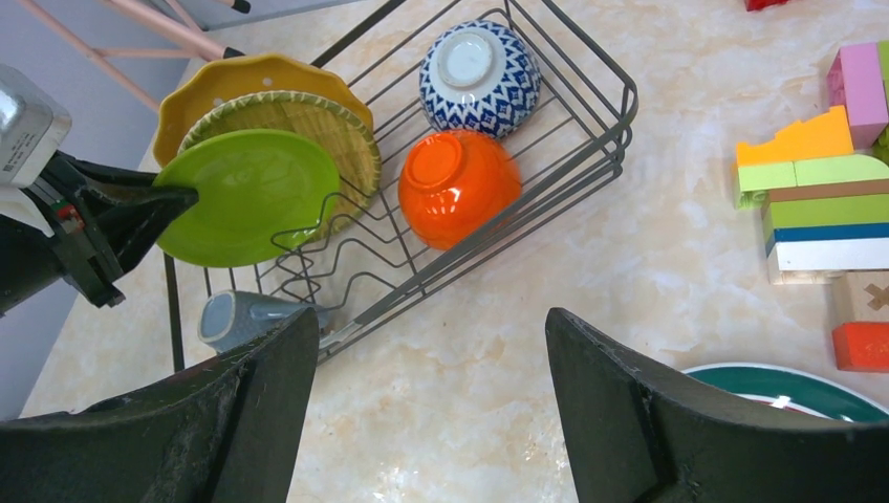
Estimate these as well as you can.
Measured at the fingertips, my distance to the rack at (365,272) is 0.315 metres.
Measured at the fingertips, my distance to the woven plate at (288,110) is 0.288 metres.
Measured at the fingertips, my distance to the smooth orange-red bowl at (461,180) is 0.222 metres.
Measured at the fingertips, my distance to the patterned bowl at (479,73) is 0.290 metres.
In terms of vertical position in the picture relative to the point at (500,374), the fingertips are further up.
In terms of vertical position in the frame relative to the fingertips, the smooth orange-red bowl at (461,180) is further up.
